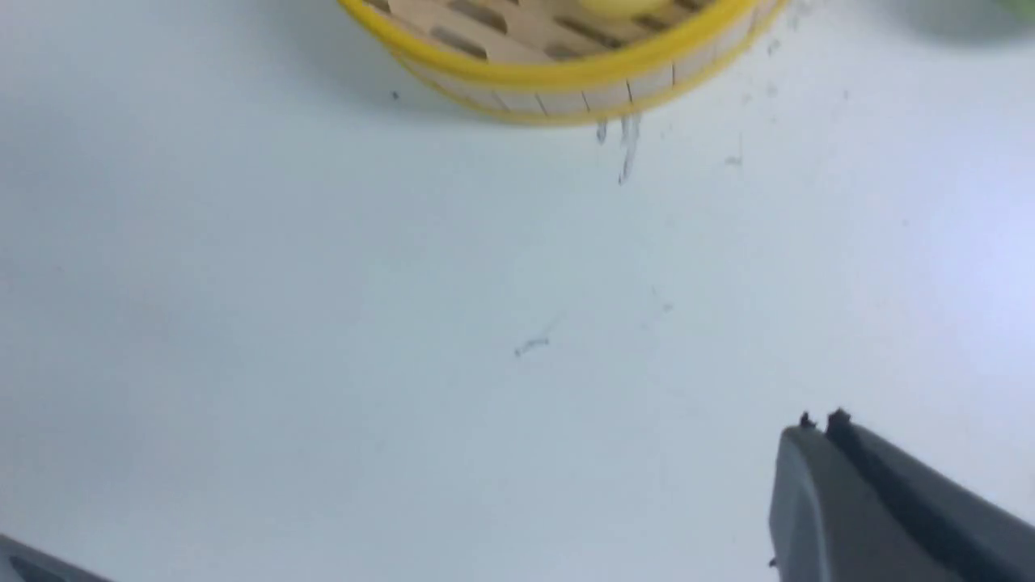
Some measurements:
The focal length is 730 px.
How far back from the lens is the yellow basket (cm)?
31 centimeters
